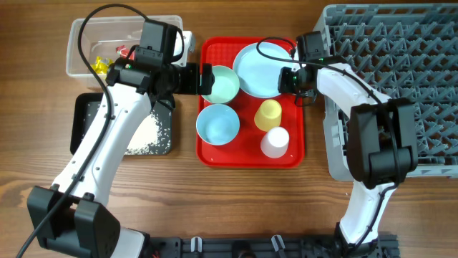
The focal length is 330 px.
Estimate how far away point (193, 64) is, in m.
0.668
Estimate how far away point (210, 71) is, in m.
0.687
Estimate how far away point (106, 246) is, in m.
0.450
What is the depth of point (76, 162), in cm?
43.2
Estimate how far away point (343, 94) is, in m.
0.590
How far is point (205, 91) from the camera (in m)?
0.689
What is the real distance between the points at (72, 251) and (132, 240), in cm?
20.3
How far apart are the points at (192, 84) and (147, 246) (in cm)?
35.7
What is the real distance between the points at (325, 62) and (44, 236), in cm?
58.7
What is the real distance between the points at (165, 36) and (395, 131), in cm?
42.3
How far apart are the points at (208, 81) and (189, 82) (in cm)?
3.9
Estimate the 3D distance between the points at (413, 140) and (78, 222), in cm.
49.4
